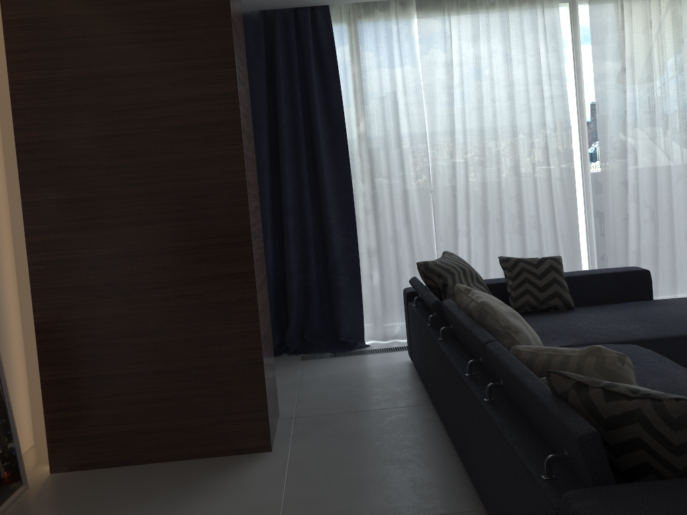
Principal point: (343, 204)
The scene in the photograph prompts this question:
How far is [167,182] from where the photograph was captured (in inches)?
109

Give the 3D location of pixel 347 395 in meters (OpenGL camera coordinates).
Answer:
(0.02, -1.12, -3.46)

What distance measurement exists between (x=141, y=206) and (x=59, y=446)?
1193 millimetres

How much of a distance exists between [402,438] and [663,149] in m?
3.13

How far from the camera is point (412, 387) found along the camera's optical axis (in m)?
3.52

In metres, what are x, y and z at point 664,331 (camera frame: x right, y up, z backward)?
(1.70, -0.67, -3.14)

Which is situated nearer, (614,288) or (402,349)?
(614,288)

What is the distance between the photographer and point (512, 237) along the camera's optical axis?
4568 mm

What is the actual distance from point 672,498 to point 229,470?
194 cm

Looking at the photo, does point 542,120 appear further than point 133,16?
Yes

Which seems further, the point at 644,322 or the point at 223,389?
the point at 644,322

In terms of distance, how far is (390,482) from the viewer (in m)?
2.43

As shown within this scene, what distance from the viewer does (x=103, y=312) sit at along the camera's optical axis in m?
2.77

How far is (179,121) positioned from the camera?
9.02 ft

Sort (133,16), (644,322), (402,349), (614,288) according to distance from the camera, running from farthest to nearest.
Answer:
(402,349) → (614,288) → (644,322) → (133,16)

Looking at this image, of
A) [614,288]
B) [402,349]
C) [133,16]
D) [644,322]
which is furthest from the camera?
[402,349]

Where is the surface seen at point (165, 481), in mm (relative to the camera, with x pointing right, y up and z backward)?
(-785, -1219, -2611)

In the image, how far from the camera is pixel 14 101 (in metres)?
2.72

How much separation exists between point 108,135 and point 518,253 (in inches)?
122

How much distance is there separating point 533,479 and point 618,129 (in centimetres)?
358

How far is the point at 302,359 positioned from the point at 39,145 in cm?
236

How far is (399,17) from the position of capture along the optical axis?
4.47 m

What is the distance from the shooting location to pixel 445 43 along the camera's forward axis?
4.43 m
